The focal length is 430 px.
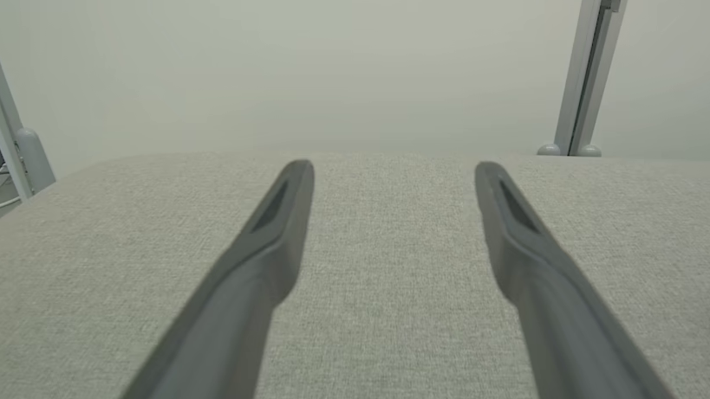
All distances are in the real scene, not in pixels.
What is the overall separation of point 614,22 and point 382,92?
382mm

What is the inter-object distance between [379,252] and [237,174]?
0.193 meters

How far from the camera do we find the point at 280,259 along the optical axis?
86mm

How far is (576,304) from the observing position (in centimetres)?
6.5

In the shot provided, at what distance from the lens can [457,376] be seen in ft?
0.727

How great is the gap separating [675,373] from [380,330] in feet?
0.509

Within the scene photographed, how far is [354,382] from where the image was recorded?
0.226 m

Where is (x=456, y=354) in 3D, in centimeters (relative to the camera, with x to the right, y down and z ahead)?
(5.5, 8.2, 23.1)

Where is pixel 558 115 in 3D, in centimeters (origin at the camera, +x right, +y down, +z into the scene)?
(34.9, -14.1, 67.5)

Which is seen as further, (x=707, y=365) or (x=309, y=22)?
(x=309, y=22)

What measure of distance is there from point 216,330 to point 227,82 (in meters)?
0.723

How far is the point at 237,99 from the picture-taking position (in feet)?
2.449

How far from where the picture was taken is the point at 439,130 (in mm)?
721

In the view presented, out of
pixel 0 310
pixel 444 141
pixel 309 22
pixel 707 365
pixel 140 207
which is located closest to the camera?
pixel 707 365

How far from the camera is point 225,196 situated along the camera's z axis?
1.266ft

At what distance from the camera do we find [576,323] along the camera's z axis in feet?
0.207

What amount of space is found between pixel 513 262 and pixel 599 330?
0.77 inches

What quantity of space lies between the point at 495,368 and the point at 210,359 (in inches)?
7.53

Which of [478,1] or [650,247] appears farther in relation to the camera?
[478,1]

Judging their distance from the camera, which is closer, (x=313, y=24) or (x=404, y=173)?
(x=404, y=173)

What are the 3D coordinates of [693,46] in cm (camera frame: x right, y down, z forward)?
(53.1, -23.7, 57.4)

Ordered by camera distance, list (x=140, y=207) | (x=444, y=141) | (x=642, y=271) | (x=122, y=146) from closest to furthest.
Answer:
(x=642, y=271) < (x=140, y=207) < (x=444, y=141) < (x=122, y=146)

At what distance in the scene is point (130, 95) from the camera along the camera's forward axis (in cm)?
77.5
